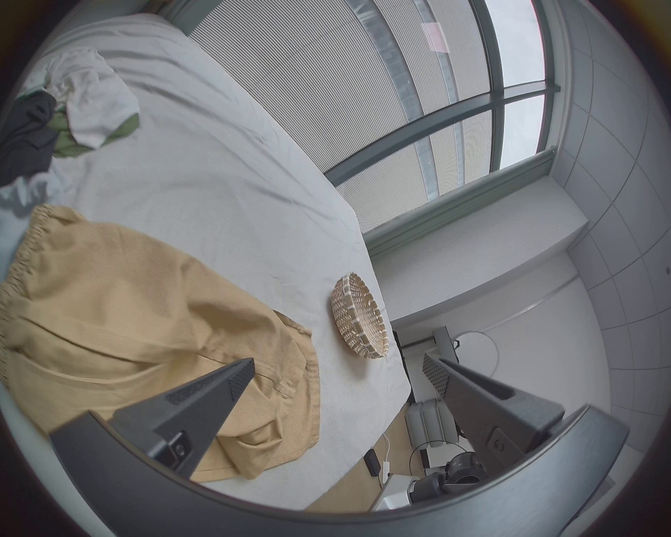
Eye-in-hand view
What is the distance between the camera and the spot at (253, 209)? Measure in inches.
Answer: 15.4in.
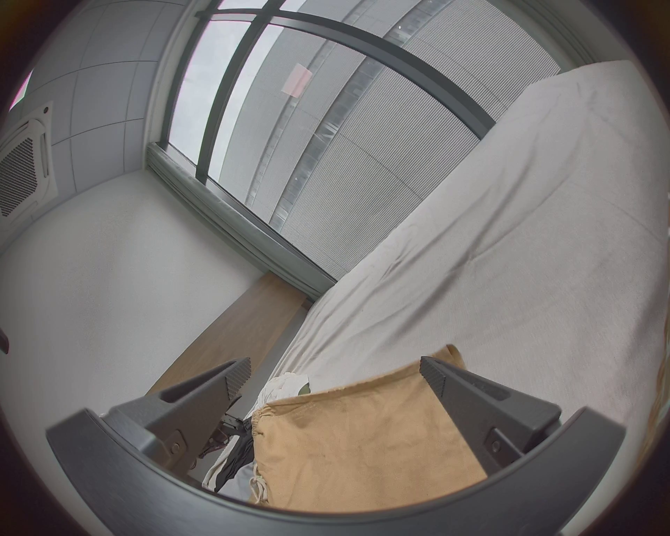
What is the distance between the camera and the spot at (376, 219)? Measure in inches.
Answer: 42.4in.
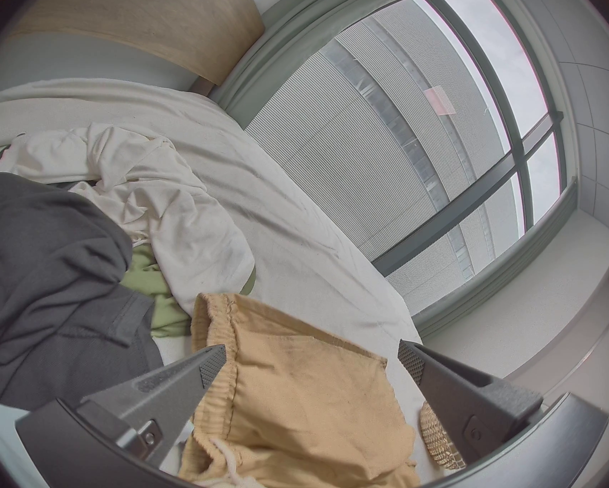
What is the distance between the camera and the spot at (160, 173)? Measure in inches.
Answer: 6.8in.
